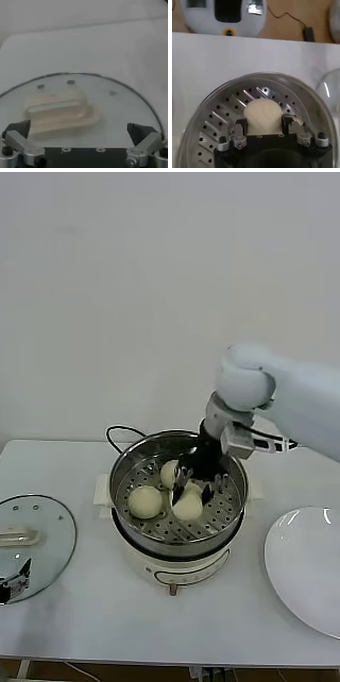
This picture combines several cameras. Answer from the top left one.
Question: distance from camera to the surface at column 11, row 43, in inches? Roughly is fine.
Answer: 23 in.

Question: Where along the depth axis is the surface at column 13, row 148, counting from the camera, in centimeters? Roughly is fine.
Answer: Approximately 16 cm.

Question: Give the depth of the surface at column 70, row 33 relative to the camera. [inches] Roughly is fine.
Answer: That's 24 in.

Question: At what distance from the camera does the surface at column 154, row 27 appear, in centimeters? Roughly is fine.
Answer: Roughly 59 cm from the viewpoint.

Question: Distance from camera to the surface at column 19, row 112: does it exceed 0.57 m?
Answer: no

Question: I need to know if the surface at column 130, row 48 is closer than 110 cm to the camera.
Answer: yes

